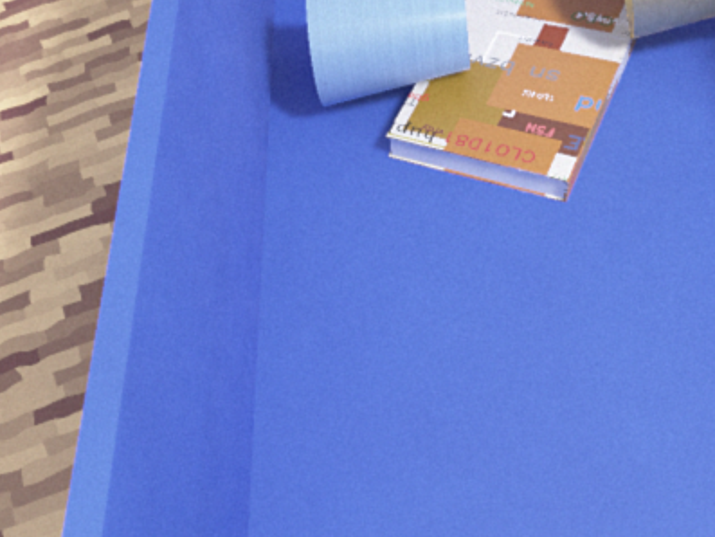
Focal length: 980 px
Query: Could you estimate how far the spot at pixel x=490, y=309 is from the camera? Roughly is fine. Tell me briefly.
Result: 579mm, roughly.
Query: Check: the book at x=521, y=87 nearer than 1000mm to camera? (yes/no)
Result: yes
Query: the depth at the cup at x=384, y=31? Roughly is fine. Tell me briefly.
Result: Close to 624mm.
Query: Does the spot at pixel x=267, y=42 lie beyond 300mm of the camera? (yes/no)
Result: yes
